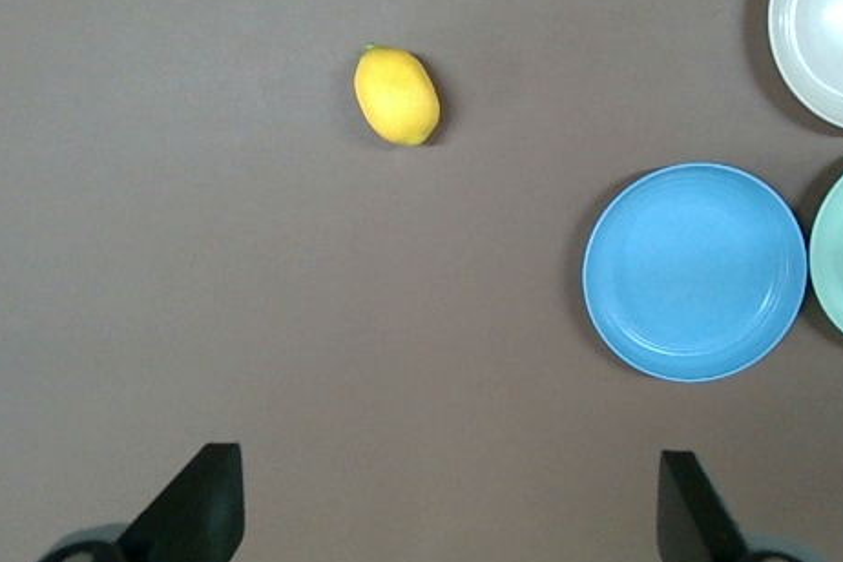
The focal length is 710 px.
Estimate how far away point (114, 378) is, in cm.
67.1
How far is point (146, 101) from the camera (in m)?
0.633
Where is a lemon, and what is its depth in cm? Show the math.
Location: (391, 81)
Endpoints: (372, 47), (420, 143)
Apparent span = √((420 - 372)² + (143 - 47)²) = 107 px
True span ≈ 8.8 cm
Depth = focal length × true span / apparent span = 710 × 8.8 / 107 = 58.4 cm
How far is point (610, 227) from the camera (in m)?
0.632
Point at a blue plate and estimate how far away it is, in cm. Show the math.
Location: (696, 256)
Endpoints: (584, 271), (805, 271)
Apparent span = 805 - 584 = 221 px
True span ≈ 19.5 cm
Depth = focal length × true span / apparent span = 710 × 19.5 / 221 = 62.6 cm
